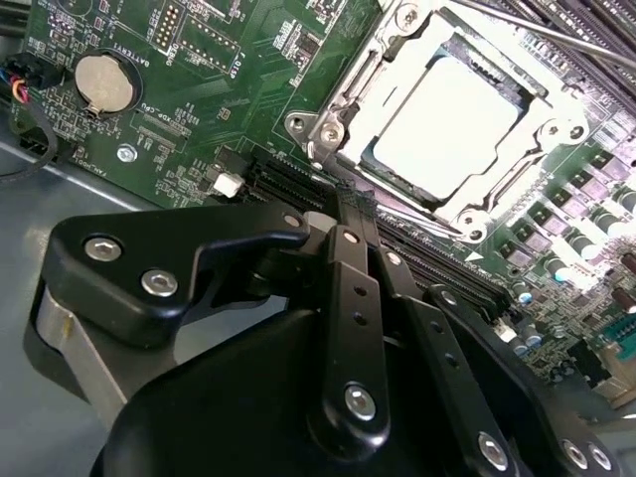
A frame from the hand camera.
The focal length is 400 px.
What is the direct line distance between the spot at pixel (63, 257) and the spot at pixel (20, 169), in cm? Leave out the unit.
10.9
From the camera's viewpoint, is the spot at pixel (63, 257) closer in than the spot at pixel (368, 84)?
Yep.
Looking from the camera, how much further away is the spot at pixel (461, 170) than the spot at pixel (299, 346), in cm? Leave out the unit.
7.6
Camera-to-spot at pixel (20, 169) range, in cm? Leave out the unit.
14.7
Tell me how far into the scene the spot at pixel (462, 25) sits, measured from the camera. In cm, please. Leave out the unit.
13.0
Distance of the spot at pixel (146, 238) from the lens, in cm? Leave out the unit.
8.0
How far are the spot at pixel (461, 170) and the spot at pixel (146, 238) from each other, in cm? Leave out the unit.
12.0
